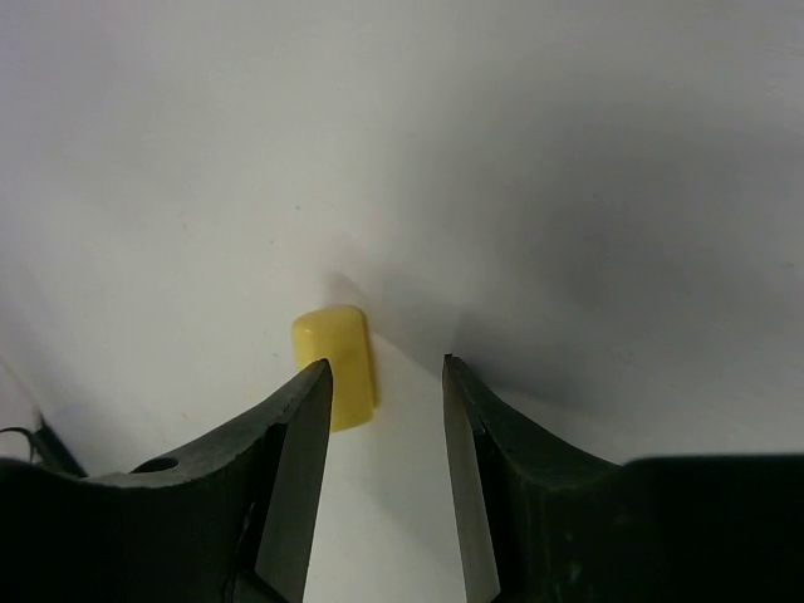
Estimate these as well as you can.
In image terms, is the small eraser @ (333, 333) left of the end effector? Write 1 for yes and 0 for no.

1

